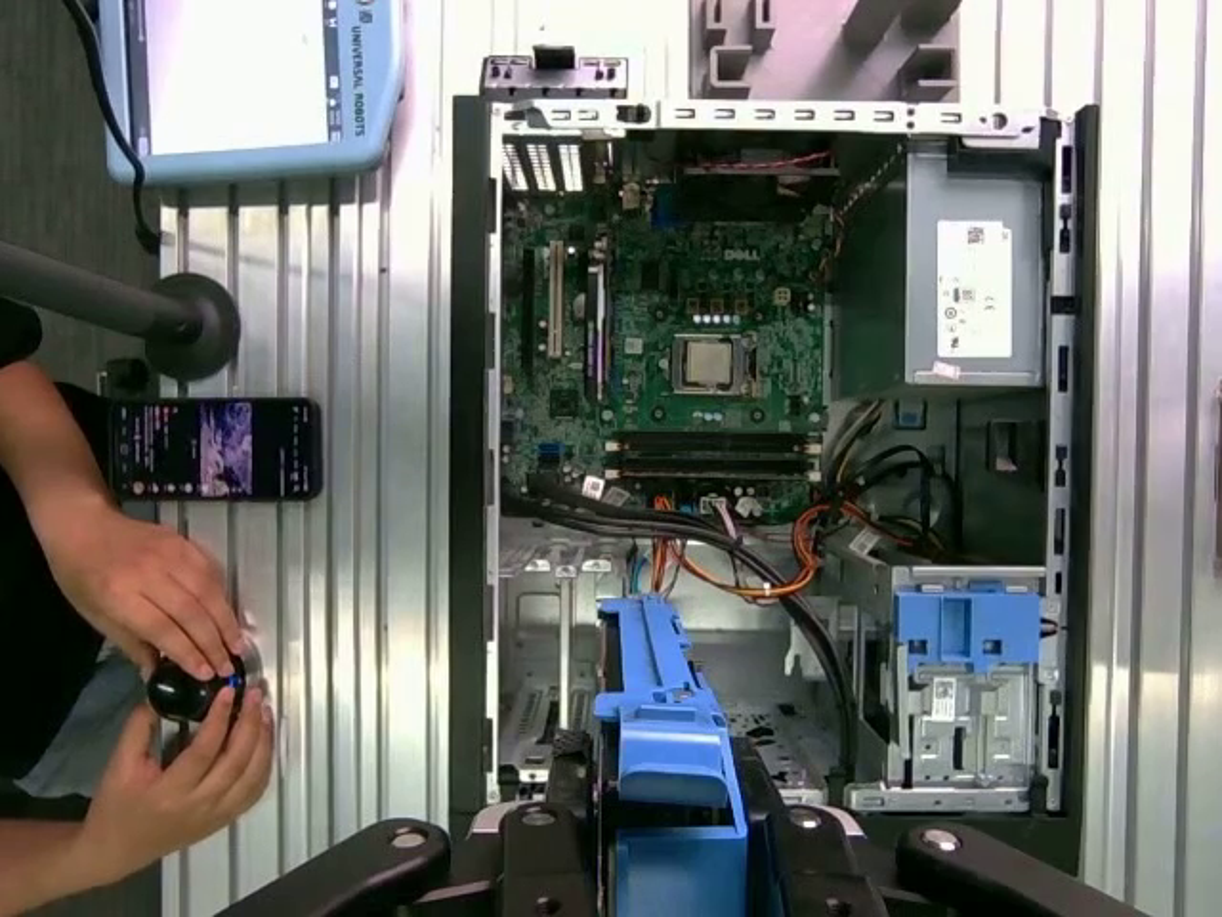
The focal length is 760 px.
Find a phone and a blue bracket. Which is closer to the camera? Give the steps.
Phone: pixel (176, 447), depth ≈ 57.9 cm
Blue bracket: pixel (676, 759), depth ≈ 12.1 cm
Depths: 12.1 < 57.9
Answer: blue bracket
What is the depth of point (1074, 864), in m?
0.430
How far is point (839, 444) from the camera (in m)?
0.574
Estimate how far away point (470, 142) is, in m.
0.414
